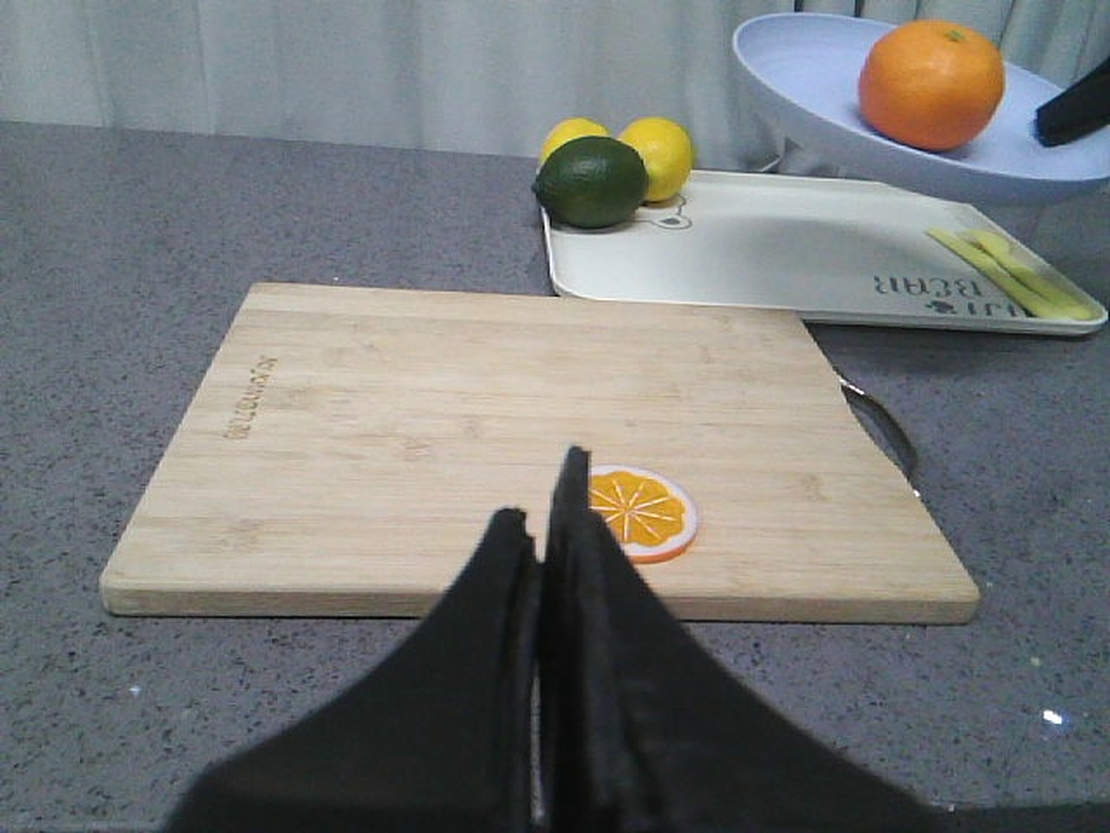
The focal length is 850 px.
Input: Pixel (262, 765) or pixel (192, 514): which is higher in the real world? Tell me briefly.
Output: It's pixel (262, 765).
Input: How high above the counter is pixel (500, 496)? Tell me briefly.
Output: It's 0.016 meters up.
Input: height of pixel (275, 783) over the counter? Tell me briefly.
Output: Its height is 0.193 meters.
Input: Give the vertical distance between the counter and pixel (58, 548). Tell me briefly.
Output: Its height is 0.000 meters.
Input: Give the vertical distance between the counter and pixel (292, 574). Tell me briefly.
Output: It's 0.016 meters up.
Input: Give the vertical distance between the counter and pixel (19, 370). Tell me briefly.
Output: It's 0.000 meters up.
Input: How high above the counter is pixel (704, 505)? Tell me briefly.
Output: It's 0.016 meters up.
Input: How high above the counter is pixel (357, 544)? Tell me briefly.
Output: It's 0.016 meters up.
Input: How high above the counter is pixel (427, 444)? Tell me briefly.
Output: It's 0.016 meters up.
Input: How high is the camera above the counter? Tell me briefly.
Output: The camera is at 0.248 meters.
